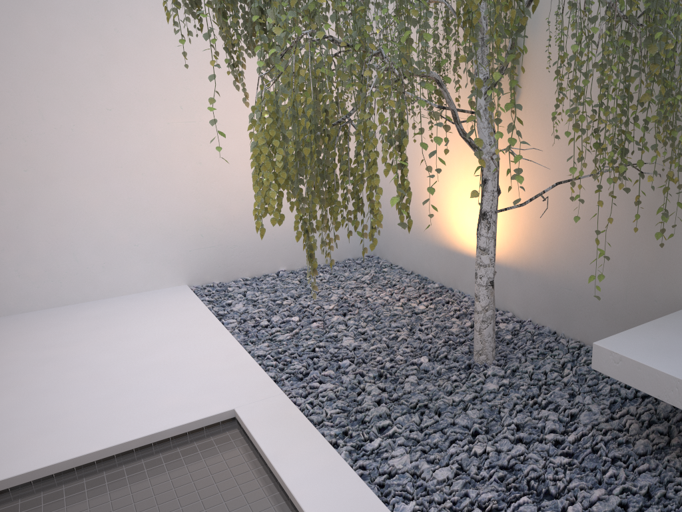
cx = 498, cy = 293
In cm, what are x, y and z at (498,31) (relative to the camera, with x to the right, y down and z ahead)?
(-1, -70, 150)

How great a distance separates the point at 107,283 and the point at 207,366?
1615 millimetres

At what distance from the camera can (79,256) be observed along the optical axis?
363 cm

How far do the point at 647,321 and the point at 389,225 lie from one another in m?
2.60

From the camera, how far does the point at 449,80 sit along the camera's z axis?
293 cm

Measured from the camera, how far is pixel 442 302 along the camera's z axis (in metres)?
3.74

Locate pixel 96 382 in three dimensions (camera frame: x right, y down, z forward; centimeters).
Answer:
(-187, 41, 262)

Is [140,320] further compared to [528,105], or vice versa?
[140,320]

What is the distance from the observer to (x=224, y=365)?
277cm

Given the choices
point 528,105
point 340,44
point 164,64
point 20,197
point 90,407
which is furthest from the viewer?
point 164,64

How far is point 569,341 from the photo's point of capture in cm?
311

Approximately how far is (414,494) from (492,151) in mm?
1486

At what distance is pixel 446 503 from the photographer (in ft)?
5.99

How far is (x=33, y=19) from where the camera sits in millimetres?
3218

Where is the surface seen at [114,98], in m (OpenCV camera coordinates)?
(-2.45, -1.23, 3.54)

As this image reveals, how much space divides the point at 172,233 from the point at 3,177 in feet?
3.05

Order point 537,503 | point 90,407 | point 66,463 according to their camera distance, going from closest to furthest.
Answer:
point 537,503
point 66,463
point 90,407

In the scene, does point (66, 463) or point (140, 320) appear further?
point (140, 320)

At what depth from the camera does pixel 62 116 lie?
11.2 ft

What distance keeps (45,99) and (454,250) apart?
2617 millimetres

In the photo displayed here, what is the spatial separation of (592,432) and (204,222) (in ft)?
10.8

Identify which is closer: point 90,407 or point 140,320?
point 90,407

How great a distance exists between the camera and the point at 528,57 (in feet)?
9.77
